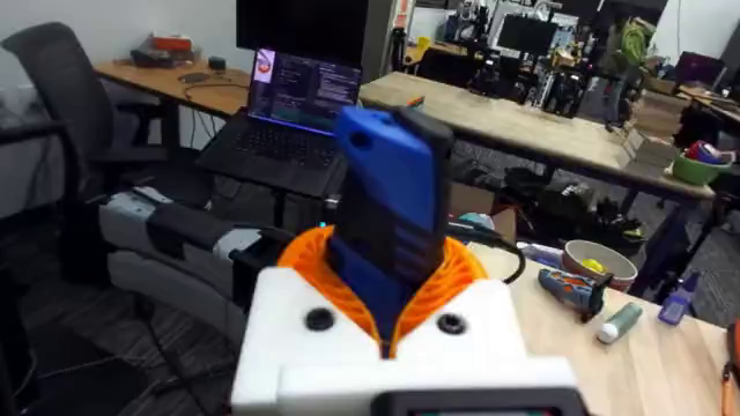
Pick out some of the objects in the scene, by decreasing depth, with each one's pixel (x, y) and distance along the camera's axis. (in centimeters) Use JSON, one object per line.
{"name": "black monitor", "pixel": [690, 67], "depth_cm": 553.5}
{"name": "black monitor", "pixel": [523, 34], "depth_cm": 448.2}
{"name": "black office chair", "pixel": [449, 68], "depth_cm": 390.0}
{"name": "cardboard box", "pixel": [656, 114], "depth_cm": 220.5}
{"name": "green bowl", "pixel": [686, 170], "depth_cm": 185.1}
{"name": "black monitor", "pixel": [332, 30], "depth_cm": 180.2}
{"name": "black office chair", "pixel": [52, 57], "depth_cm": 140.2}
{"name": "cardboard box", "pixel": [464, 199], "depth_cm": 120.8}
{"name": "black laptop", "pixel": [283, 138], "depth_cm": 114.2}
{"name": "cardboard box", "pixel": [504, 221], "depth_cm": 113.3}
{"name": "white bowl", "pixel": [624, 272], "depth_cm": 91.4}
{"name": "purple bottle", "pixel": [676, 304], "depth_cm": 76.8}
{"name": "green tube", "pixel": [624, 319], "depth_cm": 72.5}

